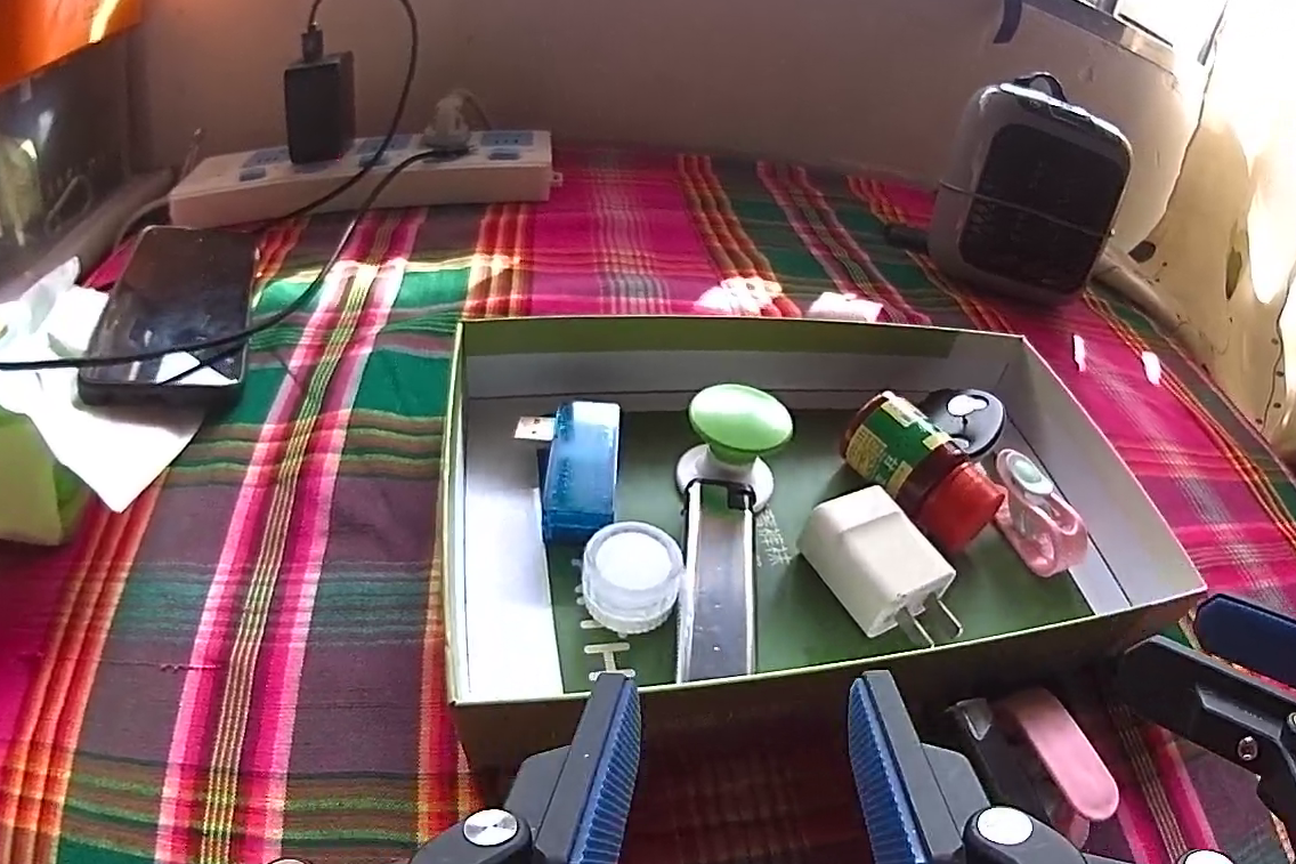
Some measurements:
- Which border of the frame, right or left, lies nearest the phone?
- Left
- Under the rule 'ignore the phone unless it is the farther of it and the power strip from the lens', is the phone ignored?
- Yes
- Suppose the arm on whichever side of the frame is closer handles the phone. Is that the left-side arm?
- Yes
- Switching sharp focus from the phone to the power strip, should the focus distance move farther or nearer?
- Farther
